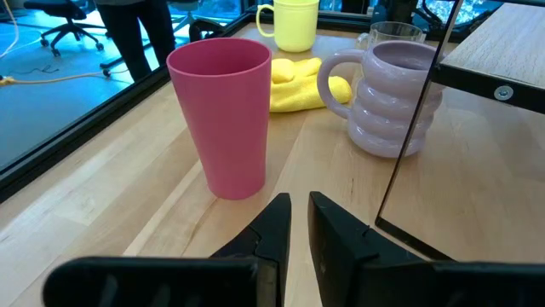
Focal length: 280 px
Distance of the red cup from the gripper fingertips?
112 millimeters, roughly.

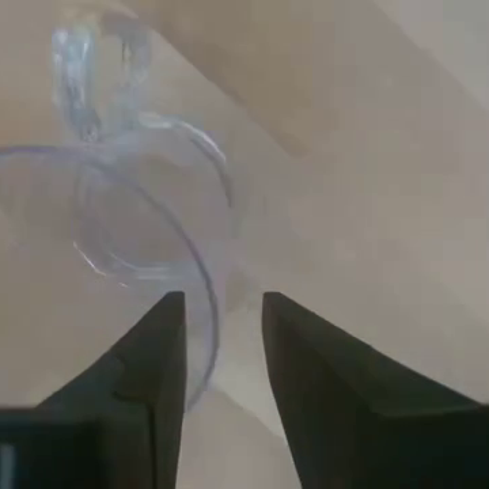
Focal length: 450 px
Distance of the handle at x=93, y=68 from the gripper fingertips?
104 millimeters, roughly.

